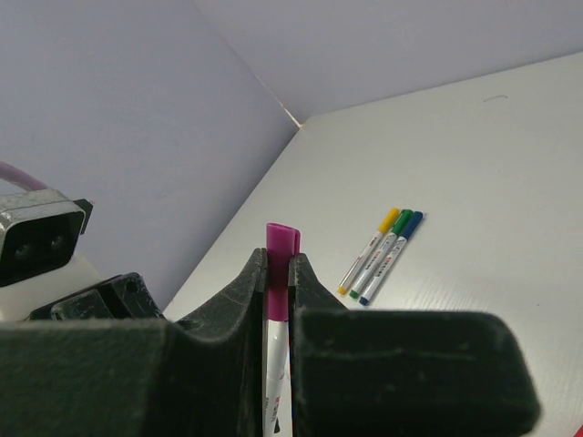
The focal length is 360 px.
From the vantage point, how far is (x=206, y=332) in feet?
0.223

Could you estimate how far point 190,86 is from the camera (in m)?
0.804

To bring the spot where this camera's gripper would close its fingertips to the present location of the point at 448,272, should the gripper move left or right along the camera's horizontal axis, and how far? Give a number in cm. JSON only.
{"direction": "right", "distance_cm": 16.7}

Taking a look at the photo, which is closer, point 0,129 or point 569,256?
point 569,256

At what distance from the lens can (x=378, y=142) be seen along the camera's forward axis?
25.56 inches

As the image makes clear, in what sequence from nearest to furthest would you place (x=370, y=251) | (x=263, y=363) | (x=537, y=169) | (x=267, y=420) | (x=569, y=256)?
(x=263, y=363) < (x=267, y=420) < (x=569, y=256) < (x=537, y=169) < (x=370, y=251)

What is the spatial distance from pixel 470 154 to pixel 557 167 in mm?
112

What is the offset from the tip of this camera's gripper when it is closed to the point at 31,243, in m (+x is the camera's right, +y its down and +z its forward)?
(-0.132, -0.003, 0.030)

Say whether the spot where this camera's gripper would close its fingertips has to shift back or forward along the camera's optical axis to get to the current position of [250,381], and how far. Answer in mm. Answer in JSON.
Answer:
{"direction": "back", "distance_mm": 63}

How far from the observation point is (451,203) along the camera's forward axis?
45.0 centimetres

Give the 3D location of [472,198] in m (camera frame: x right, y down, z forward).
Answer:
(0.212, -0.022, 0.434)

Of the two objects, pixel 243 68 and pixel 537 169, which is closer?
pixel 537 169

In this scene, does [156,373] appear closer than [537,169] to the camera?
Yes

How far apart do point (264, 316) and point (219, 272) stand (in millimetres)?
606

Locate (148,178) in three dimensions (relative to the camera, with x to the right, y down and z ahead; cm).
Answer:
(-32.2, -7.9, 76.4)

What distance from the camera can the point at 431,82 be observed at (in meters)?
0.648

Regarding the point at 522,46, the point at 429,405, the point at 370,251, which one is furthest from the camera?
the point at 522,46

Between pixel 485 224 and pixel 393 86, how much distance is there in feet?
1.317

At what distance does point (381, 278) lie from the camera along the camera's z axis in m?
0.438

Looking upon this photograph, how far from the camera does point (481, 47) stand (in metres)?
0.548

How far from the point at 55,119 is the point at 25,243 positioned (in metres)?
0.607

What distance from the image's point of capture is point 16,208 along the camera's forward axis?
0.173 meters

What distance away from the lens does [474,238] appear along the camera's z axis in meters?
0.397

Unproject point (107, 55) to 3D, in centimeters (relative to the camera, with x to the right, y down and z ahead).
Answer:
(-37.8, -31.8, 70.1)

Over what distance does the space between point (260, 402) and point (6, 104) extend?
29.47 inches

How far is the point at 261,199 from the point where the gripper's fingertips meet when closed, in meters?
0.653

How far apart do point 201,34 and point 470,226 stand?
0.719 meters
